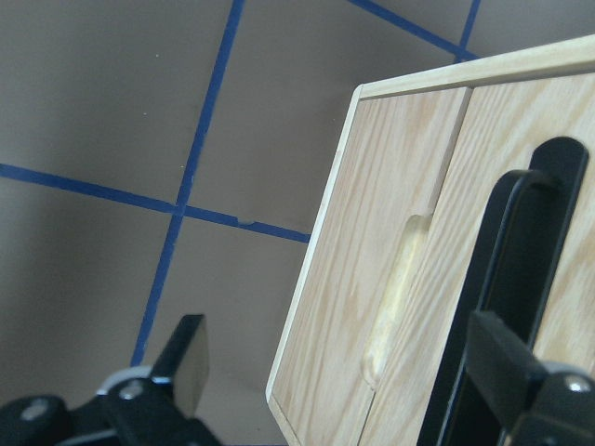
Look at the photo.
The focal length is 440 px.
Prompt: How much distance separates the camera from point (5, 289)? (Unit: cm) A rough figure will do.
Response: Seen from the camera, point (5, 289) lies at a depth of 35 cm.

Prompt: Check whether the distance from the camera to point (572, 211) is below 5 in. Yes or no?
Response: no

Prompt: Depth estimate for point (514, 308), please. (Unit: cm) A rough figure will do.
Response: Point (514, 308) is at a depth of 21 cm.

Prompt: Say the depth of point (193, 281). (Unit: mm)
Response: Measured from the camera, point (193, 281) is 408 mm away.

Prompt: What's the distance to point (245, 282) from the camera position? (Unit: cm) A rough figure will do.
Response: Along the camera's viewing axis, point (245, 282) is 43 cm out.

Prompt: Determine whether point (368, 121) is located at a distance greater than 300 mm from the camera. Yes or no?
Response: yes

